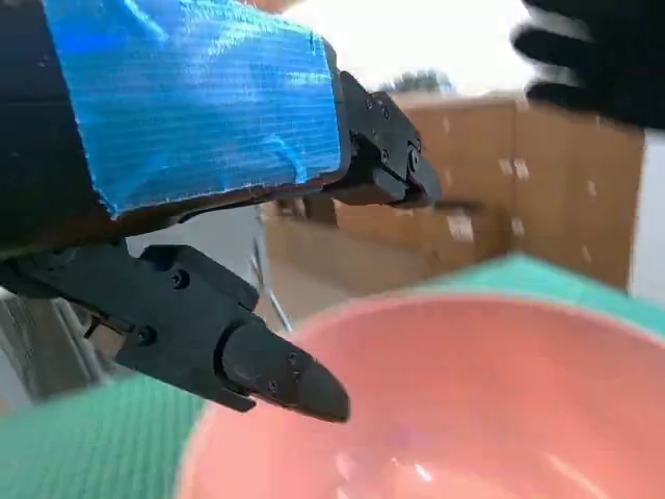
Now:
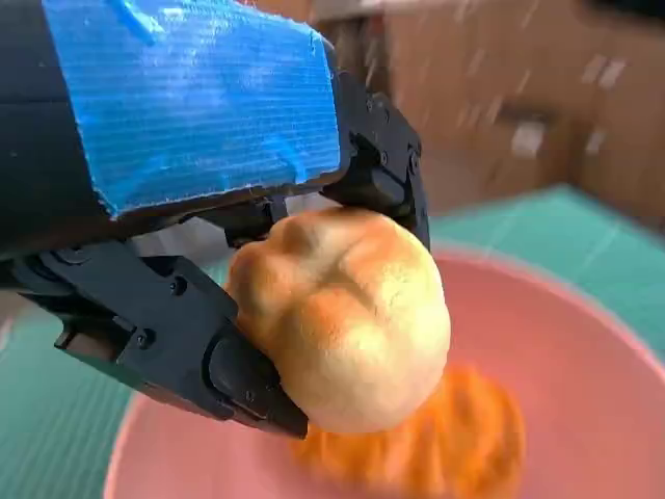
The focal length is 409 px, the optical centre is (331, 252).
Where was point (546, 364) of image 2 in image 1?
[580, 386]
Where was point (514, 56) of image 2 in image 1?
[439, 155]
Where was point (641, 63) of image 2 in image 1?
[543, 159]
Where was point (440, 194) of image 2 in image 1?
[387, 280]
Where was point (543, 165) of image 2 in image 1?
[478, 247]
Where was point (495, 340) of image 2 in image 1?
[521, 374]
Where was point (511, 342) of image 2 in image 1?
[539, 372]
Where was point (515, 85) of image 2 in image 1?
[443, 180]
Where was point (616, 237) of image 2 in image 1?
[580, 287]
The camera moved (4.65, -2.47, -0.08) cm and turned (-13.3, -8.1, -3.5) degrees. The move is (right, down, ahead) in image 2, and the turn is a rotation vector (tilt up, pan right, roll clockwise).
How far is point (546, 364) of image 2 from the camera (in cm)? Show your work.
Same point in image 1: (580, 386)
Lens distortion: small
With the camera's turn undone = (580, 386) rotated by (13.3, 8.1, 3.5) degrees = (644, 312)
Disparity in x = 644 - 546 = 98 px
Pixels from centre = 644 - 331 = 313 px
Depth = (focal length · move right - pixels from centre · move ahead) / disparity = (409 · 4.65 - 313 · (-0.08)) / 98 = (1901.85 - (-25.04)) / 98 = 1926.89 / 98 = 19.7 cm
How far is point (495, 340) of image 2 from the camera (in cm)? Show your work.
Same point in image 1: (521, 374)
Lens distortion: small
With the camera's turn undone = (521, 374) rotated by (13.3, 8.1, 3.5) degrees = (580, 294)
Disparity in x = 580 - 495 = 85 px
Pixels from centre = 580 - 331 = 249 px
Depth = (focal length · move right - pixels from centre · move ahead) / disparity = (409 · 4.65 - 249 · (-0.08)) / 85 = (1901.85 - (-19.92)) / 85 = 1921.77 / 85 = 22.6 cm
